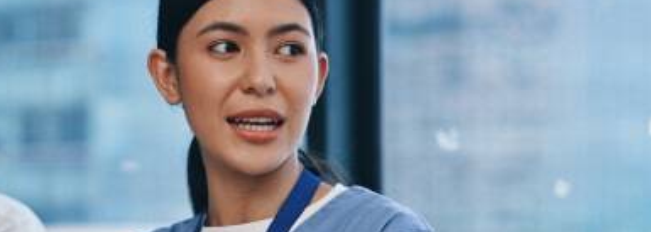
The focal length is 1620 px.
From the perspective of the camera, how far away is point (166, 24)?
183 cm

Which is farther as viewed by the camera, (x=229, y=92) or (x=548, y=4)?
(x=548, y=4)

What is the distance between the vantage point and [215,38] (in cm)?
177

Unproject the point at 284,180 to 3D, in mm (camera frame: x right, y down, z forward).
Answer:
(-46, 72, 1819)

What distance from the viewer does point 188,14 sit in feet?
5.88

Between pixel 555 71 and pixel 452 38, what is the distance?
0.69 ft

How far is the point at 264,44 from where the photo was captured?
1.76 meters

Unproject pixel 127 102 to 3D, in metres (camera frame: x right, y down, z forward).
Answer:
(-0.41, -0.03, 3.37)

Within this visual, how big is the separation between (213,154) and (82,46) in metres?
1.71

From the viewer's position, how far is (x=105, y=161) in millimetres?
3385

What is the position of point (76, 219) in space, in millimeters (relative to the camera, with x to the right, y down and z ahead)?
(-531, 220, 3427)

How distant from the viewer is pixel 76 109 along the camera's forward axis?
3.44 m

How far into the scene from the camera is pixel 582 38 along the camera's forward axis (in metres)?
2.84

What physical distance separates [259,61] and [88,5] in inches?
68.3

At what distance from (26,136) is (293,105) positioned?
189 cm

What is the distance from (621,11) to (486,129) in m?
0.32

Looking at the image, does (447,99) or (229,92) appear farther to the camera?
(447,99)

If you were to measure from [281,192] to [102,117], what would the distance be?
5.35 feet

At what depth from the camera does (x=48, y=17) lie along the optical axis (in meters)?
3.50

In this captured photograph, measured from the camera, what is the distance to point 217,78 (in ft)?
5.76

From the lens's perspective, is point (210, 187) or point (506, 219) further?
point (506, 219)
